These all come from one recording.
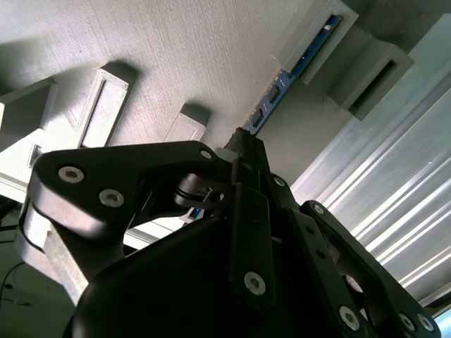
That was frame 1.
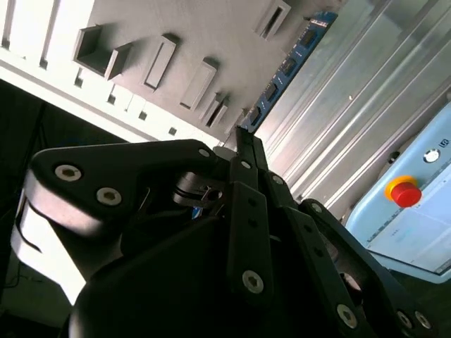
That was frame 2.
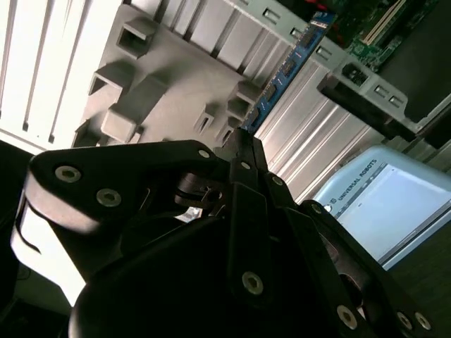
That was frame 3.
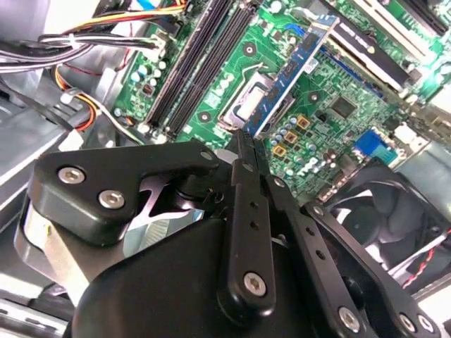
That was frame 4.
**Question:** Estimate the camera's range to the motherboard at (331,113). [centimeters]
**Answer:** It's roughly 27.0 cm from the lens.

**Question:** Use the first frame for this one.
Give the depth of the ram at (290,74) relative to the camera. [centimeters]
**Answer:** Its depth is about 13.8 cm.

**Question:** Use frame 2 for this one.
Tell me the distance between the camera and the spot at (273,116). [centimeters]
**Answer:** About 33.2 cm from the camera.

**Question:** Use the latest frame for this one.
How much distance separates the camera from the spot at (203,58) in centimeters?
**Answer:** Close to 24.7 cm.

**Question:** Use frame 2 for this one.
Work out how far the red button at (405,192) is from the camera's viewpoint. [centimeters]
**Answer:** It's roughly 31.1 cm from the lens.

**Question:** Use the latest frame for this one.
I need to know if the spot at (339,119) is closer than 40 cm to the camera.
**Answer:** Yes.

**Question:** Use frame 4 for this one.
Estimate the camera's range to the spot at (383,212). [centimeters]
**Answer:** About 20.7 cm.

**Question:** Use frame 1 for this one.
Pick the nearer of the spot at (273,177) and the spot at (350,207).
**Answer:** I'd say the spot at (273,177).

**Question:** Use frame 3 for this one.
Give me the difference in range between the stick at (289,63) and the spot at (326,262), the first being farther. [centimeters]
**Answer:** By about 7.9 cm.

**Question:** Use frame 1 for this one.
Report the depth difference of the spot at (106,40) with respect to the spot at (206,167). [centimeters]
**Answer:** Around 3.5 cm deeper.

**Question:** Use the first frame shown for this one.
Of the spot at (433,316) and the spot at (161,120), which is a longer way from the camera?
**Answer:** Probably the spot at (433,316).

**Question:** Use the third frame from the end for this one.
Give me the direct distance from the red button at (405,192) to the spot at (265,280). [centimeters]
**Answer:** That's roughly 30.9 cm.

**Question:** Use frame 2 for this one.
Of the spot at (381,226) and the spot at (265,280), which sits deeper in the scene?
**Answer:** The spot at (381,226) is farther.

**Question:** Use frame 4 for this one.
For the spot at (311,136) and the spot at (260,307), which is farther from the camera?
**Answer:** I'd go with the spot at (311,136).

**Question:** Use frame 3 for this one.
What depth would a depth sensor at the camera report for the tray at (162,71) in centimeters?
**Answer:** Looks like 36.5 cm.

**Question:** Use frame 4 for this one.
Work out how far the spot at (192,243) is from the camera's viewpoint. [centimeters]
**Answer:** Depth: 7.8 cm.

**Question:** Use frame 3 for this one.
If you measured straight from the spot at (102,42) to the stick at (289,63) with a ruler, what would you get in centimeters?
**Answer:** Somewhere around 28.8 cm.

